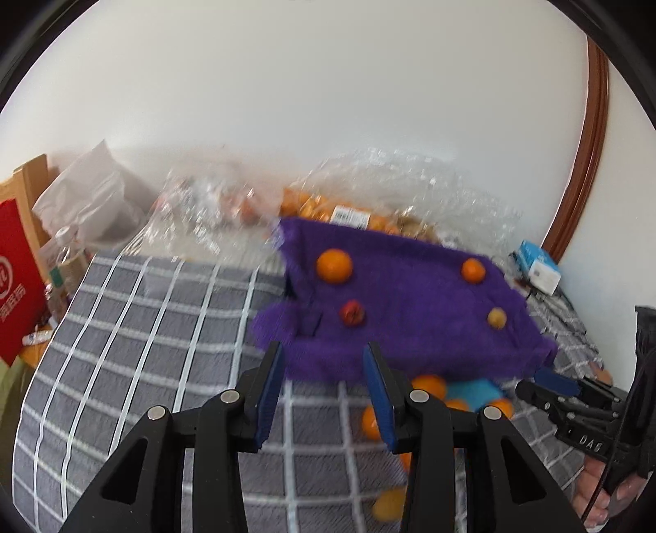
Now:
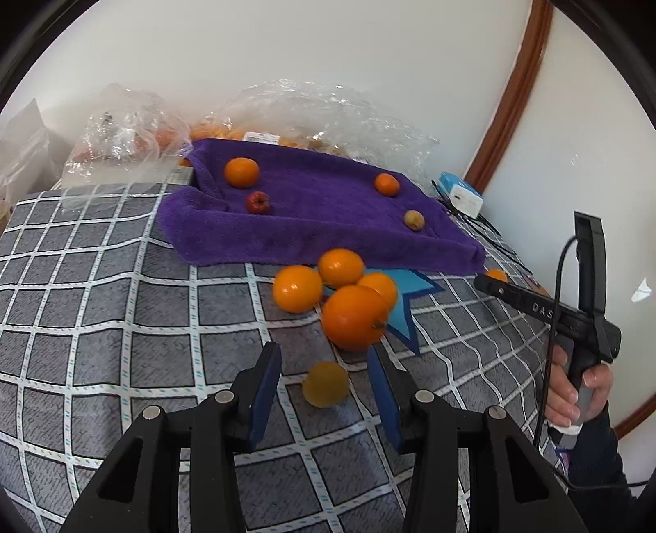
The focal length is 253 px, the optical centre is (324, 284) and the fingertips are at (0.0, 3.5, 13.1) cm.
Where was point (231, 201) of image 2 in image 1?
[323, 302]
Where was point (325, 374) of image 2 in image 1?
[396, 495]
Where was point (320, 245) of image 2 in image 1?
[411, 370]
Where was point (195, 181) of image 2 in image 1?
[289, 286]
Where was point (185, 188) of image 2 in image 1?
[280, 304]
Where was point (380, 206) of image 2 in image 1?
[466, 301]
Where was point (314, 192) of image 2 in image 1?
[403, 290]
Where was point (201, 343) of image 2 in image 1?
[293, 462]
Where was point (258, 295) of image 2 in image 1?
[348, 418]
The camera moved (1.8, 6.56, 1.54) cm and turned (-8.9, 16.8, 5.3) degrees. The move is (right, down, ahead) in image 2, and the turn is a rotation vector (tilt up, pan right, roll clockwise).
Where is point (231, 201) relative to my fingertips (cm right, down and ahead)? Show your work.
In image 1: (323, 302)
Lens distortion: too large to triangulate
Estimated depth ≈ 22.6 cm
Right of the camera ≈ -9.1 cm
Down from the camera ≈ -8.1 cm
From the fingertips = (right, down, depth) - fingertips = (-9.1, -8.1, 22.6) - (0.0, 3.5, 13.1) = (-9.1, -11.6, 9.5) cm
Would the fingertips close on that exact spot? no
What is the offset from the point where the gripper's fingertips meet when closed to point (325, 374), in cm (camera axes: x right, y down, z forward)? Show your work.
In image 1: (396, 495)
Lens distortion: too large to triangulate
Estimated depth ≈ 12.3 cm
Right of the camera ≈ 0.1 cm
Down from the camera ≈ 4.6 cm
From the fingertips = (right, down, depth) - fingertips = (0.1, 4.6, 12.3) - (0.0, 3.5, 13.1) = (0.1, 1.1, -0.8) cm
Would the fingertips close on that exact spot? yes
